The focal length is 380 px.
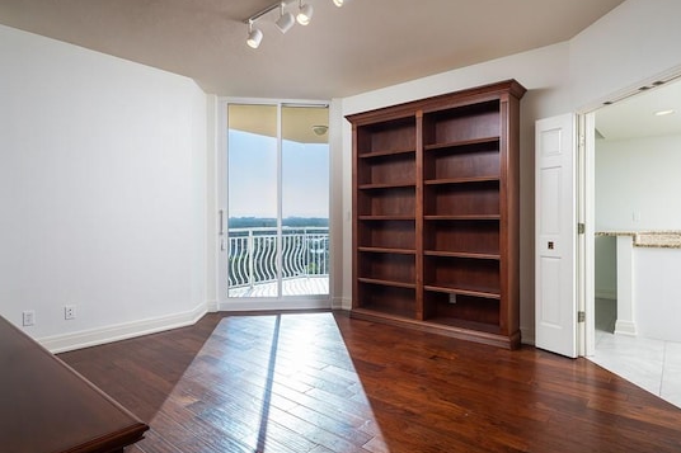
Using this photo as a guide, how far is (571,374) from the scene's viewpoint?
8.77ft

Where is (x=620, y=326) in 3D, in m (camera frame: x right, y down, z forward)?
(2.83, 1.01, 3.62)

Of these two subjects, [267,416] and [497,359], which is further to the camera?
[497,359]

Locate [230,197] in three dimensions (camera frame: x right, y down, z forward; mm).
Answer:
(-1374, -370, 4864)

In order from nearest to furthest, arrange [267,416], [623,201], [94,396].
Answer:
[94,396] → [267,416] → [623,201]

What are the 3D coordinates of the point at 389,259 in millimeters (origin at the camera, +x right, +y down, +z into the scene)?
(597, 396, 4498)

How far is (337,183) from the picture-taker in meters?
4.86

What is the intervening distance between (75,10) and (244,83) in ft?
5.49

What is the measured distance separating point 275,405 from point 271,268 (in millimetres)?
2828

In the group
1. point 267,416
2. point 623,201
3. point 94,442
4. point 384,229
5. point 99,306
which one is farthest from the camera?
point 623,201

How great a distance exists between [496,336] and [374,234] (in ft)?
6.17

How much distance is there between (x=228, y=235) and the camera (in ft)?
15.8

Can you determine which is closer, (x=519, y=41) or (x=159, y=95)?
(x=519, y=41)

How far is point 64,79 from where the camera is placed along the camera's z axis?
345 cm

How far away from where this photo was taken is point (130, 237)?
386 centimetres

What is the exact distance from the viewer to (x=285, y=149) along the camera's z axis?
494cm

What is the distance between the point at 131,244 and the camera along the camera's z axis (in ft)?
12.7

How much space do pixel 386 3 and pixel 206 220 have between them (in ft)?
10.4

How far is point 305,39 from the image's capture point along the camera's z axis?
3.23 m

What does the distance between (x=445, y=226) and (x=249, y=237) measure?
2.53 meters

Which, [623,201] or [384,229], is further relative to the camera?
[623,201]

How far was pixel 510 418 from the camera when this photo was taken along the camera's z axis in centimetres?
210

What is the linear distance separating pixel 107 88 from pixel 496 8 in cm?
348
